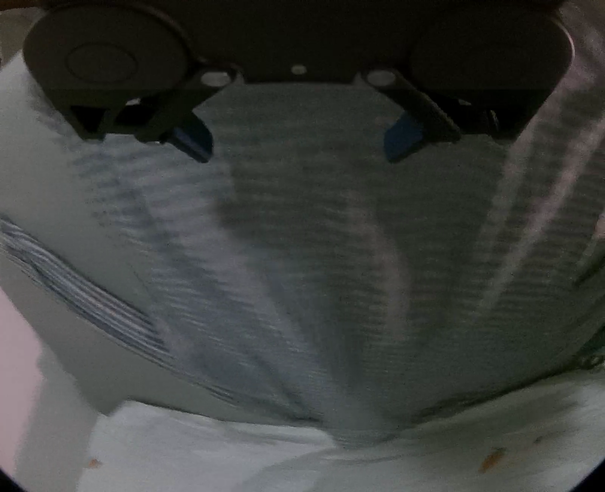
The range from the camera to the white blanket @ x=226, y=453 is 414 mm.
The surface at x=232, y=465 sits 393 mm from the camera.
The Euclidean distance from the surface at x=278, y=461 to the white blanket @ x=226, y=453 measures 106 mm.
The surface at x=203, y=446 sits 427 mm from the camera.
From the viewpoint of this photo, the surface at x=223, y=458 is 405 mm away.
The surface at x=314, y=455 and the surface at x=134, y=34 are 590 mm apart.
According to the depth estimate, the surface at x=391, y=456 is 371 mm from the camera.
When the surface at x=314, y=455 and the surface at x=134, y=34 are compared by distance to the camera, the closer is the surface at x=134, y=34.
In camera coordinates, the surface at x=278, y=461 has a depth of 398 mm.
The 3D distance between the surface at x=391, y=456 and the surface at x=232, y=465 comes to 303 mm.
